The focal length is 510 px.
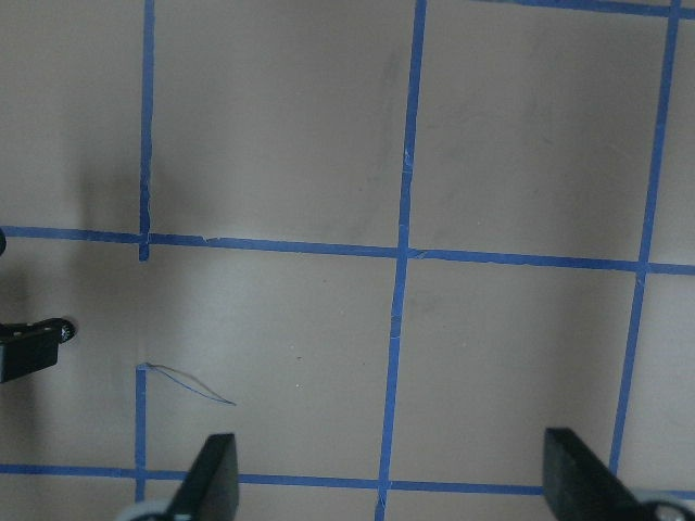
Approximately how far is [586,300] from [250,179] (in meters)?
0.347

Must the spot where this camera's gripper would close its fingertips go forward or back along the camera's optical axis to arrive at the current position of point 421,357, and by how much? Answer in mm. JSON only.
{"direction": "forward", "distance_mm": 340}

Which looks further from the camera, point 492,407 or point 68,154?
point 492,407

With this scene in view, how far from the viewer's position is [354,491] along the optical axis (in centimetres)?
51.7

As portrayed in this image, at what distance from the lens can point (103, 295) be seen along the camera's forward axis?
19.01 inches

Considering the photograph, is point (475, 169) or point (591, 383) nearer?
point (475, 169)

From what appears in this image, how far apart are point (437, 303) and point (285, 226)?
0.542ft

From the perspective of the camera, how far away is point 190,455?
50.7 cm

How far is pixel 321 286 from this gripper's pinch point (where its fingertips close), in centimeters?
33.2

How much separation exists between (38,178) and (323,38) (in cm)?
29.3

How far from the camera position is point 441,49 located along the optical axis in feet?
1.515

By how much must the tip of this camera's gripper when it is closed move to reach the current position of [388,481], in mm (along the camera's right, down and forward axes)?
(28, 169, 357)

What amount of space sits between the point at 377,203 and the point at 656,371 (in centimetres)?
33.1

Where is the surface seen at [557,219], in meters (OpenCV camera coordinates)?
(0.200, -0.039, 0.486)

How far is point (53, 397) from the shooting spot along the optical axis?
0.495 metres

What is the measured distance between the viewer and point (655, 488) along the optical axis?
527 millimetres

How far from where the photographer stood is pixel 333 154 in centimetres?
47.1

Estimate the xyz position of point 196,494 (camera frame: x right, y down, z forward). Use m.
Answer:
(-0.034, 0.052, 0.113)

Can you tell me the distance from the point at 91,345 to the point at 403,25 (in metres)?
0.422

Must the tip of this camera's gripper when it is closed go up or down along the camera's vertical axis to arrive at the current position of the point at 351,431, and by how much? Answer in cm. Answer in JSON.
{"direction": "down", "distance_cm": 11.4}

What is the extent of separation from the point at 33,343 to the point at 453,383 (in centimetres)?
36.6

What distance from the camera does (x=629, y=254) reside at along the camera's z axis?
0.493 m

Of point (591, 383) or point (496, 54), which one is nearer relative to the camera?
point (496, 54)

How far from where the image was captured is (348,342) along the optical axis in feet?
1.628

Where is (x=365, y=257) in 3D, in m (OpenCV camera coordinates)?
(0.015, -0.003, 0.485)
